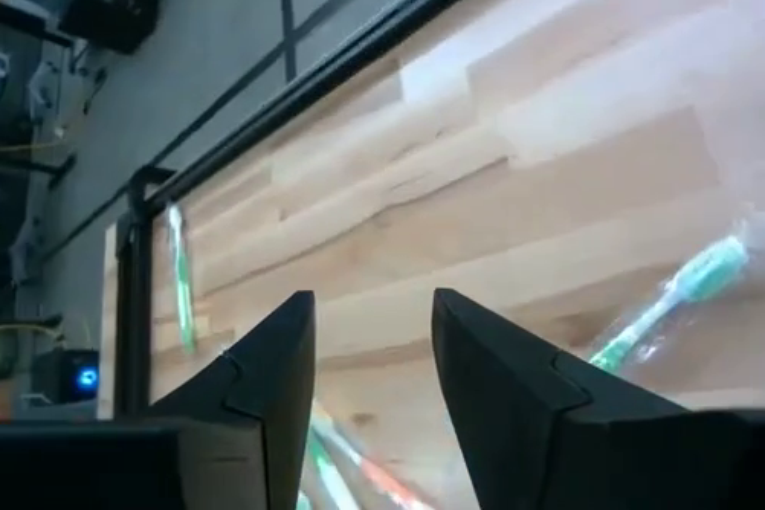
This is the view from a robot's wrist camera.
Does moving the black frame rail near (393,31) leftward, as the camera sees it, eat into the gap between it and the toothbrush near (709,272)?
no
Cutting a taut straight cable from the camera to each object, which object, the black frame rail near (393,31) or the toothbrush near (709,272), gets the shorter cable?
the toothbrush
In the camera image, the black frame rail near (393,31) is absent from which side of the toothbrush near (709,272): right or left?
right
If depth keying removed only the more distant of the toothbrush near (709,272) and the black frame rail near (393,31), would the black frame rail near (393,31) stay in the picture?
no
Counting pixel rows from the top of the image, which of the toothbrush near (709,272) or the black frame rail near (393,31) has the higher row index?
the toothbrush
